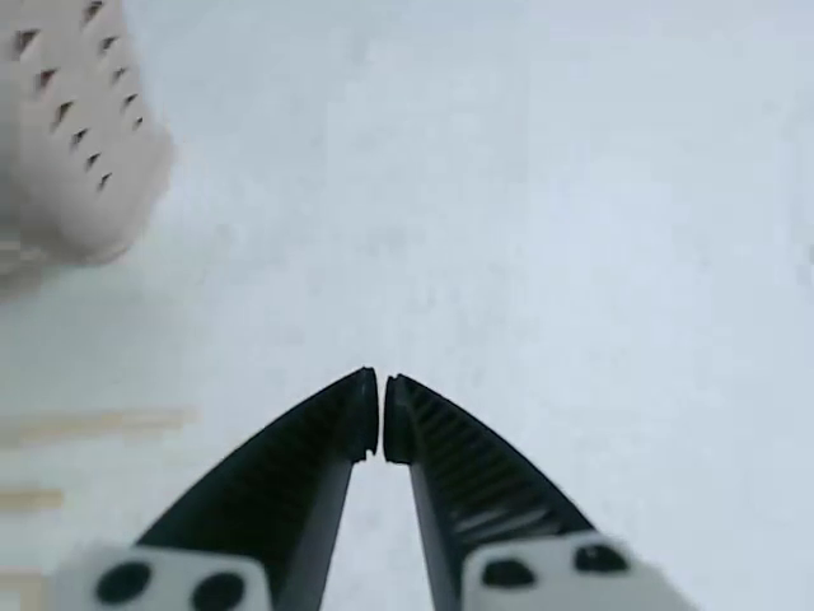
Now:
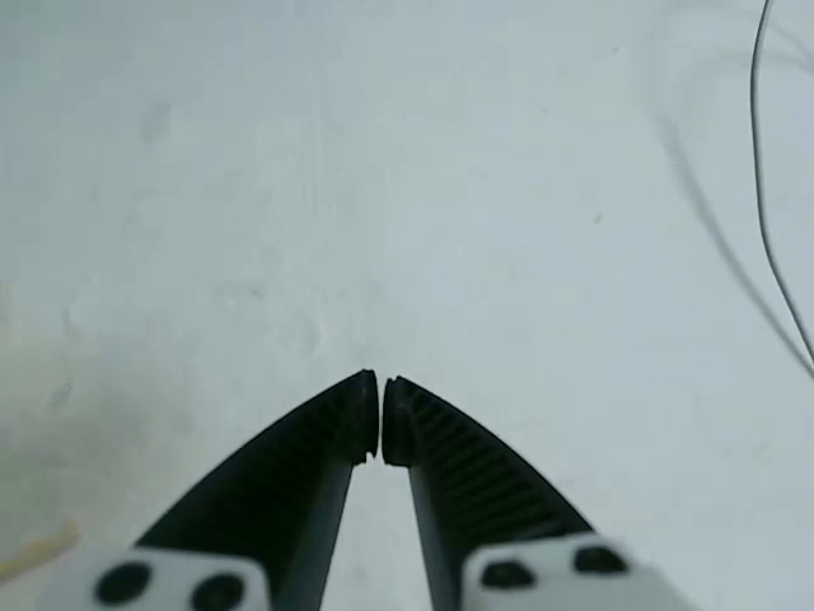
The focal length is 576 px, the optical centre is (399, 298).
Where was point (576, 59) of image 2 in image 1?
[738, 125]
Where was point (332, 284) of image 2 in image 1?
[452, 266]
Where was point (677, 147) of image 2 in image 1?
[802, 241]
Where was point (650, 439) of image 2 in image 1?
[690, 502]
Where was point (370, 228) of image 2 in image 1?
[501, 225]
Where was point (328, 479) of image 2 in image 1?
on the gripper
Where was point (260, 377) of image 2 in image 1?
[365, 329]
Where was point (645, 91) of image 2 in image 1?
[790, 177]
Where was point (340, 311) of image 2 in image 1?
[452, 293]
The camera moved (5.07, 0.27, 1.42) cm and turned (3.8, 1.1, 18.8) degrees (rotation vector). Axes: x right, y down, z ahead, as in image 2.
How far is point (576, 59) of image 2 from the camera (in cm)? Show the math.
Same point in image 1: (738, 125)
Lens distortion: small
Without the rotation = (738, 125) rotated by (-3.8, -1.1, -18.8) degrees = (651, 73)
Shift in x = 651 - 576 = 75 px
Pixels from centre = 651 - 399 = 252 px
Depth = (focal length · move right - pixels from centre · move ahead) / shift = (576 · 5.07 - 252 · 1.42) / 75 = (2920.32 - 357.84) / 75 = 2562.48 / 75 = 34.2 cm
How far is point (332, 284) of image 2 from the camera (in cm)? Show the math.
Same point in image 1: (452, 266)
Lens distortion: small
Without the rotation = (452, 266) rotated by (-3.8, -1.1, -18.8) degrees = (434, 290)
Shift in x = 434 - 332 = 102 px
Pixels from centre = 434 - 399 = 35 px
Depth = (focal length · move right - pixels from centre · move ahead) / shift = (576 · 5.07 - 35 · 1.42) / 102 = (2920.32 - 49.7) / 102 = 2870.62 / 102 = 28.1 cm
